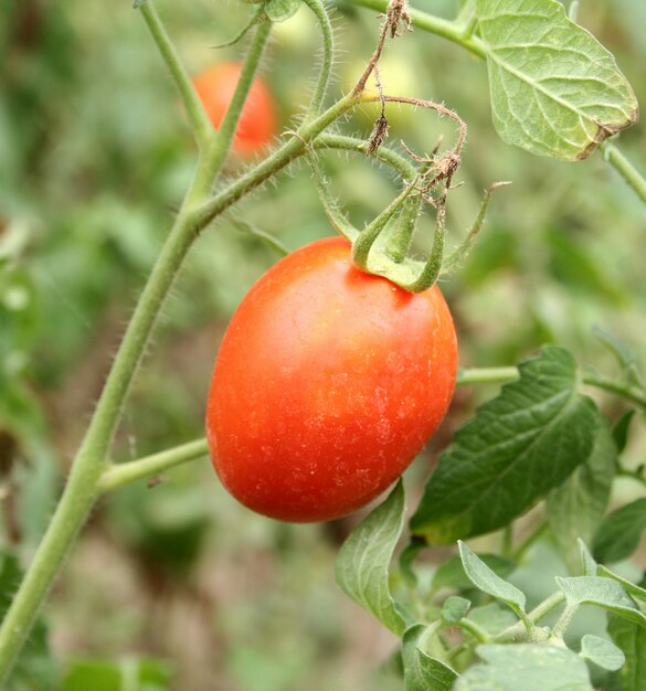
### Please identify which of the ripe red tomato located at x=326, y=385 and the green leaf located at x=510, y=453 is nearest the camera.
The ripe red tomato is the nearer one.

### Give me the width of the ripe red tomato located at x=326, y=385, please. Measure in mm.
50 mm

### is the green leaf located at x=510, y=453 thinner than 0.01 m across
no

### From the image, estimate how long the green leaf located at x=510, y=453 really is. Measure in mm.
Probably 57 mm.

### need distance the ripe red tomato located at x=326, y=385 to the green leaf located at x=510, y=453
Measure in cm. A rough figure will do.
About 8 cm apart.

